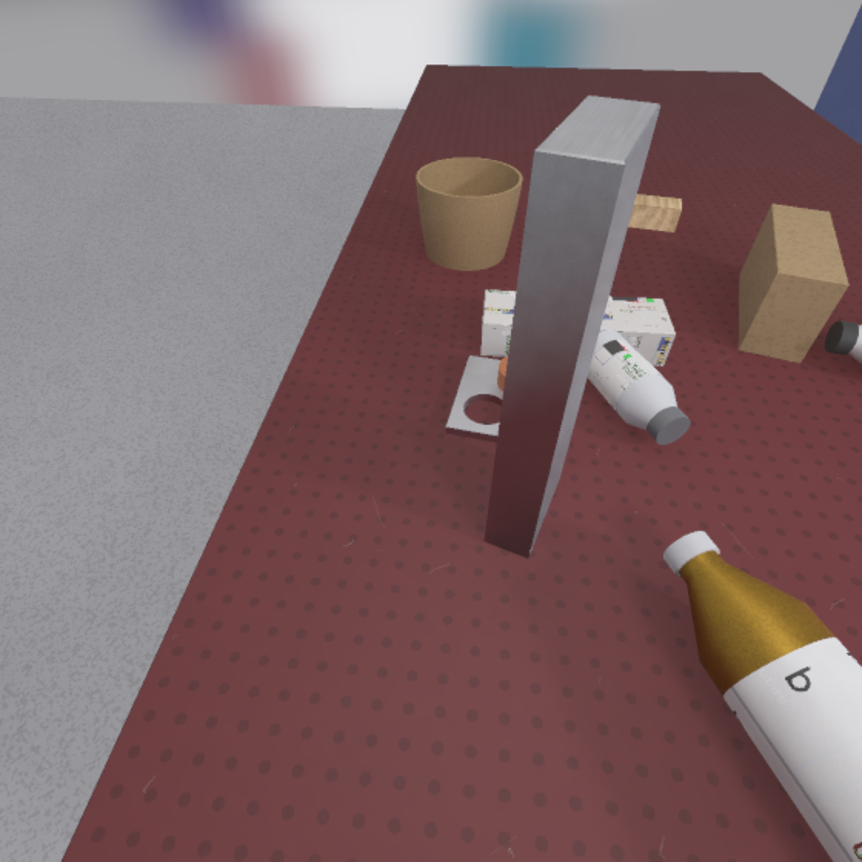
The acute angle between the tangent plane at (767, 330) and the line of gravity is 0 deg.
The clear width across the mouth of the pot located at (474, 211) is 116 mm.
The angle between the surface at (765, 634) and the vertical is 63 deg.
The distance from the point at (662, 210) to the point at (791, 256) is 248 mm.
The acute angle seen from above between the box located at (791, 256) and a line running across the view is 68 deg.
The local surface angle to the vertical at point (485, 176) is 5 deg.
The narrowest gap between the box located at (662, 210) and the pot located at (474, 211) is 169 mm.
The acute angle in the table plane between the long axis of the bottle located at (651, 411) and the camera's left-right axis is 71 deg.
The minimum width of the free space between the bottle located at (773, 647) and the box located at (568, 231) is 78 mm.
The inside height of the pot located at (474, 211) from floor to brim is 88 mm.
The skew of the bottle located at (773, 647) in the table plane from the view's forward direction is 18 deg.
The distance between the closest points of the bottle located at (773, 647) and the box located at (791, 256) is 278 mm.
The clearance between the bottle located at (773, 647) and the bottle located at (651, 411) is 102 mm.
